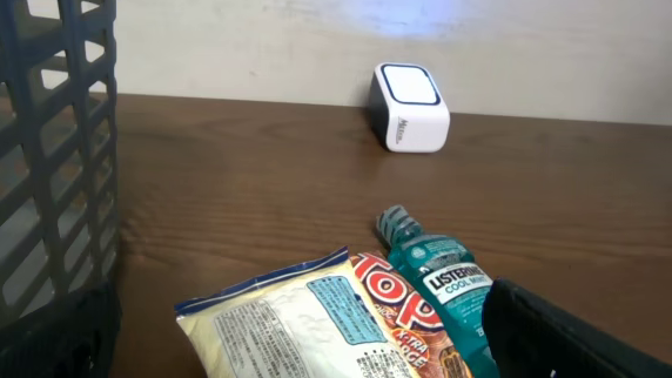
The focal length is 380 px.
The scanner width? 4.7 inches
